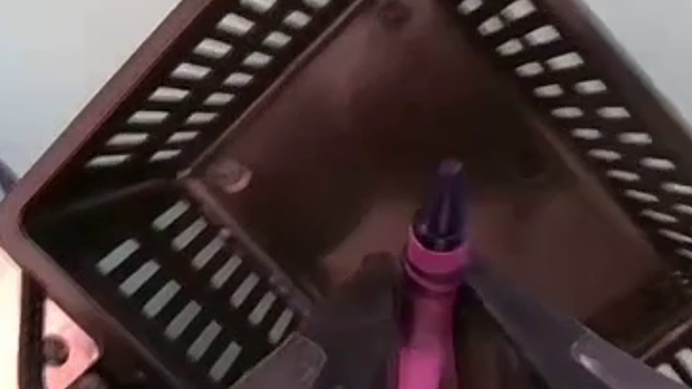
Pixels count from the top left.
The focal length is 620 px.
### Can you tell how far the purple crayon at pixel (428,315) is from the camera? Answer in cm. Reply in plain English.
I'd say 9.8 cm.

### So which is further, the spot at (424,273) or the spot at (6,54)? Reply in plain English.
That would be the spot at (6,54).

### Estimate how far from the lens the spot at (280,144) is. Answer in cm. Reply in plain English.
That's 17.2 cm.

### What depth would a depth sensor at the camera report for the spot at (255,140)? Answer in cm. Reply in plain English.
Maybe 17.2 cm.

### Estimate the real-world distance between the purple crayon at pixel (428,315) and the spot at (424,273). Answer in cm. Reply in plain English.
0.8 cm or so.

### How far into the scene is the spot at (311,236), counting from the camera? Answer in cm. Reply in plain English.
17.6 cm.

